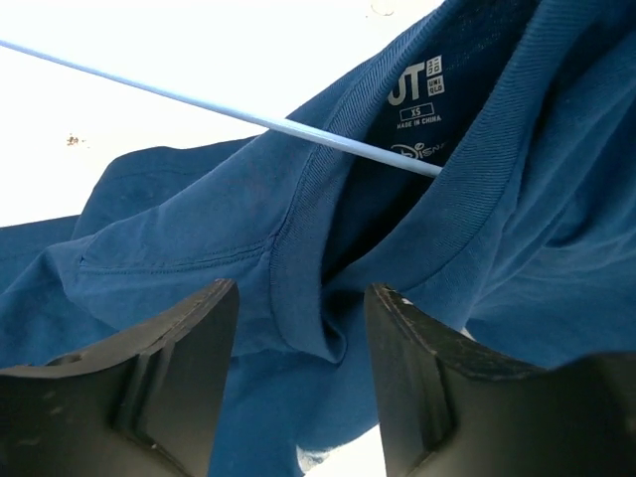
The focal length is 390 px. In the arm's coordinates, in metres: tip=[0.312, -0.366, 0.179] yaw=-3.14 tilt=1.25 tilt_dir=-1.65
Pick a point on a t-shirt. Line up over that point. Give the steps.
T-shirt: pixel (511, 93)
Going straight down, the gripper lands at: (292, 296)
Offset right in the image ~ 0.036 m
Offset up in the image ~ 0.032 m
Image right, in the arm's axes = (cos(yaw), sin(yaw)) = (cos(-3.14), sin(-3.14)) = (-1.000, -0.002)
Image up, in the arm's axes = (-sin(yaw), cos(yaw)) = (0.002, -1.000)
Move = offset right * image right + offset up * image up = 0.036 * (-1.000, -0.002) + 0.032 * (0.002, -1.000) = (-0.036, -0.032) m
Goal = tip + move = (0.312, -0.366) + (-0.036, -0.032) = (0.276, -0.398) m
Length of the move = sqrt((-0.036)**2 + (-0.032)**2) = 0.048 m
Lined up already (within 0.02 m)? 0.048 >= 0.02, so no
